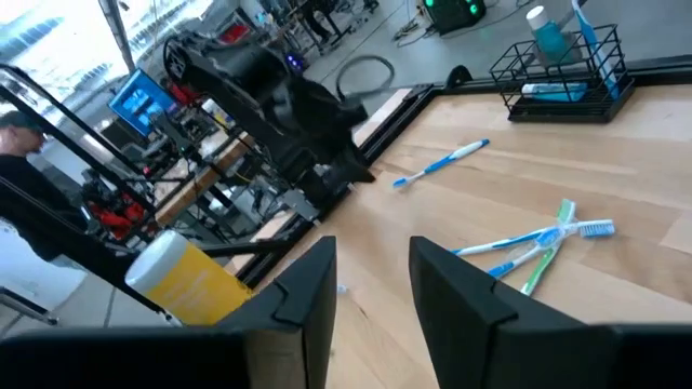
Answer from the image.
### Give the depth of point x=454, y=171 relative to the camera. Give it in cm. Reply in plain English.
Along the camera's viewing axis, point x=454, y=171 is 60 cm out.

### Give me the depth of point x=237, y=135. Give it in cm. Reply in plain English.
Seen from the camera, point x=237, y=135 lies at a depth of 201 cm.

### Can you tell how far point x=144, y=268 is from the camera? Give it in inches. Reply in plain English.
Looking through the camera, point x=144, y=268 is about 22 in away.

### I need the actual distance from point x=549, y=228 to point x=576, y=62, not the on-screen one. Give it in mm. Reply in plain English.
From point x=549, y=228 to point x=576, y=62 it is 260 mm.

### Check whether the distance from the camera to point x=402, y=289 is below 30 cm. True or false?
false

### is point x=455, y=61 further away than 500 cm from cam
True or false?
false

